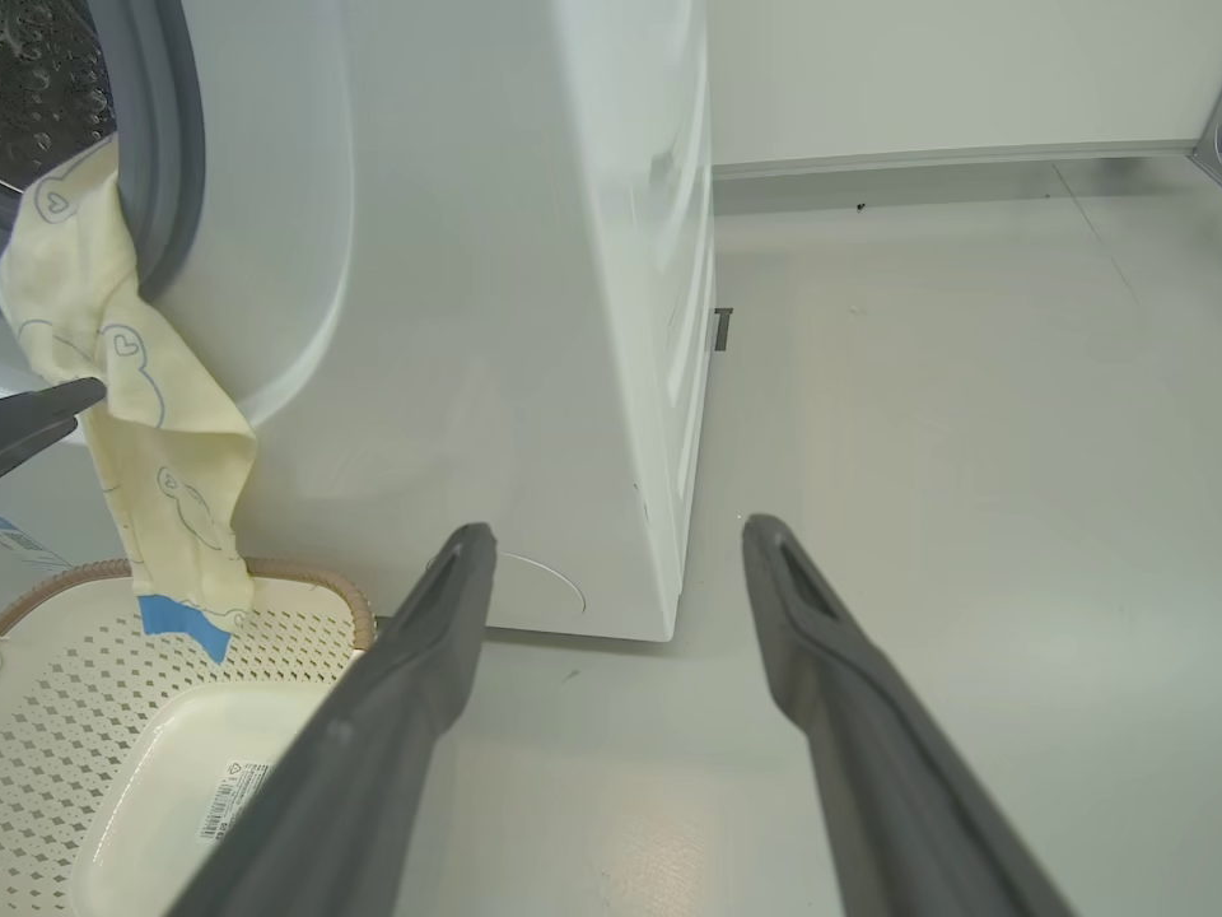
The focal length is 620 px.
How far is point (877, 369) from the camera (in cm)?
64.1
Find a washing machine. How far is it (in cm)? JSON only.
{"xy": [470, 254], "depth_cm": 22.4}
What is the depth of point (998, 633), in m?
0.445
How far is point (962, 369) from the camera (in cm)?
62.5
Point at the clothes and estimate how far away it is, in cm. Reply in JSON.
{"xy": [152, 419], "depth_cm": 28.0}
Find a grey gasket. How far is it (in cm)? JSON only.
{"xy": [177, 154], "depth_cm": 23.4}
